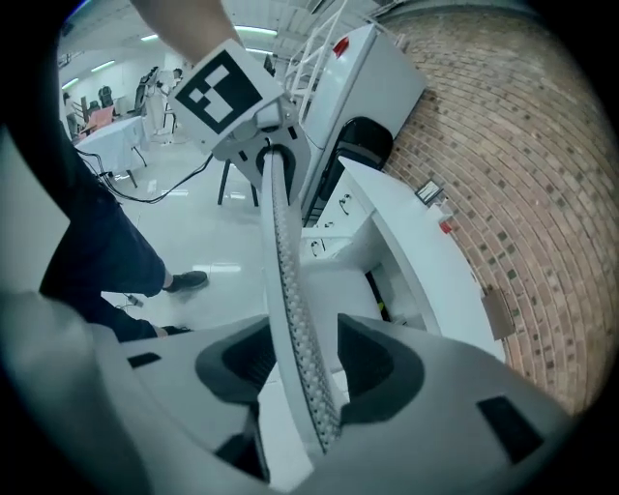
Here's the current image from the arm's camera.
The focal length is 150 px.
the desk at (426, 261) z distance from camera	14.6 inches.
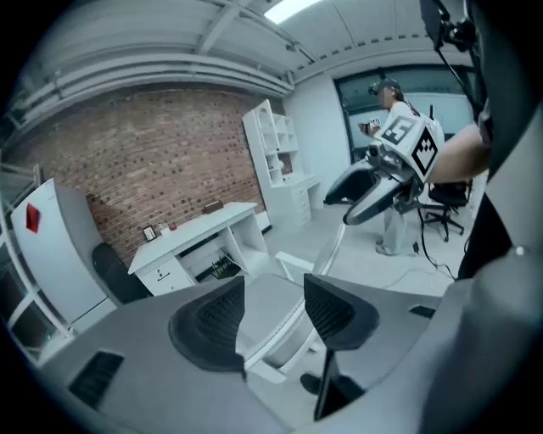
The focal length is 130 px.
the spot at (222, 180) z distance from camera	62.1 inches.
